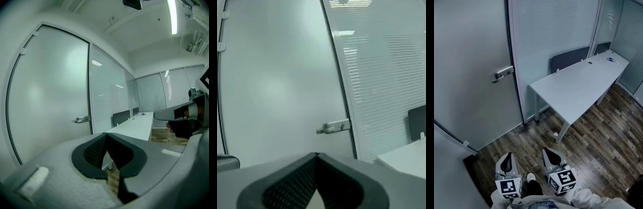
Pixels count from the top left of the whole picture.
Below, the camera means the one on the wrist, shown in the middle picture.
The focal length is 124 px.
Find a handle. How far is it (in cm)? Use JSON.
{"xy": [335, 128], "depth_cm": 74.1}
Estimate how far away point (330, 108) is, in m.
0.78
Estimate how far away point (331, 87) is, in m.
0.79
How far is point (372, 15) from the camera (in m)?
0.88
